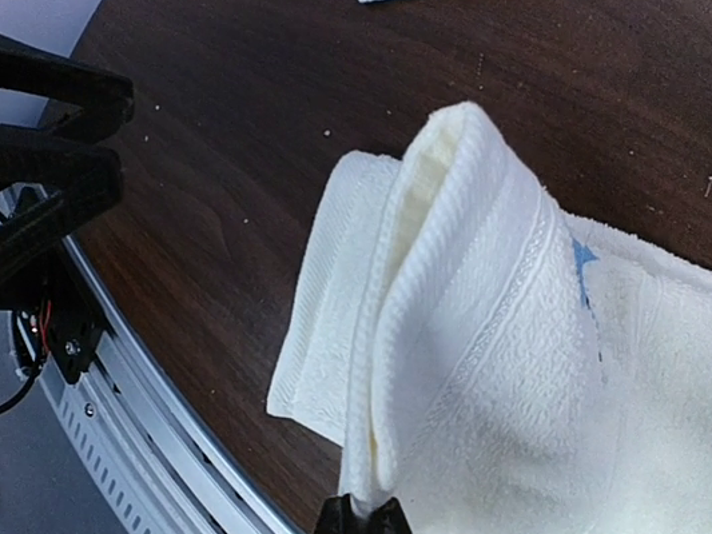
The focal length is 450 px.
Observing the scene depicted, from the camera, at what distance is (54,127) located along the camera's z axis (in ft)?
0.393

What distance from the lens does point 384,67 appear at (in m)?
0.201

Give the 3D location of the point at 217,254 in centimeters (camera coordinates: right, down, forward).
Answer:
(-7.5, -0.7, 23.7)

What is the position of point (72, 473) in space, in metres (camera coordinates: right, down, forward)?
(-0.232, 0.168, 0.293)

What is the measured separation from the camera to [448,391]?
93 millimetres

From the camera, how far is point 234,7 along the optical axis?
252 mm

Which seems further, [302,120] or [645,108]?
[302,120]

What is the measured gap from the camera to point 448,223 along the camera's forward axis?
0.079 m

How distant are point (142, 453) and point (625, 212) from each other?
0.300 metres

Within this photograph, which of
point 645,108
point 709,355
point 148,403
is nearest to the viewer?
point 709,355

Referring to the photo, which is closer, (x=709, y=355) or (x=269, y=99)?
(x=709, y=355)

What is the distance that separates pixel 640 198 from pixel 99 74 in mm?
193

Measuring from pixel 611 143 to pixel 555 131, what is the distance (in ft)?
0.078

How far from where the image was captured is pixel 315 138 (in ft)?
0.705

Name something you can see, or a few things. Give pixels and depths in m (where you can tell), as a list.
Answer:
- table [257,116]: 0.233 m
- cream towel [524,357]

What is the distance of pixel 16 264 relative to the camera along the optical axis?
0.089 meters

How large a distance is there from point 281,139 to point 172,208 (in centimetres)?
8.4

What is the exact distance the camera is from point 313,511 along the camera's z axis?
201 millimetres
